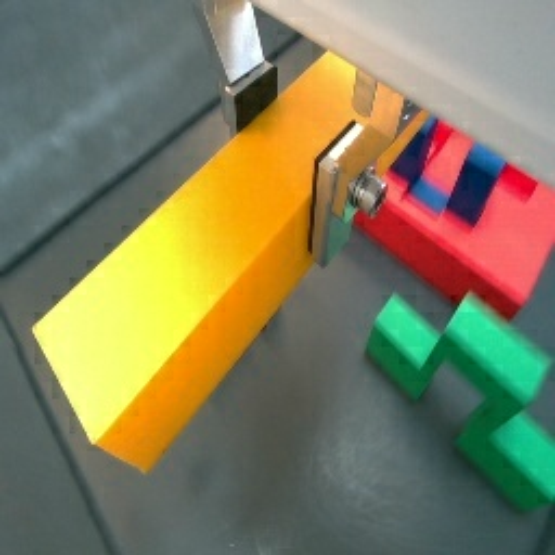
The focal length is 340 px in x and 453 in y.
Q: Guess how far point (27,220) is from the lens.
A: Approximately 42.4 cm
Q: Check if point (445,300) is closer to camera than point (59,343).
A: No
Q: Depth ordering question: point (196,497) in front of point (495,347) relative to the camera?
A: No
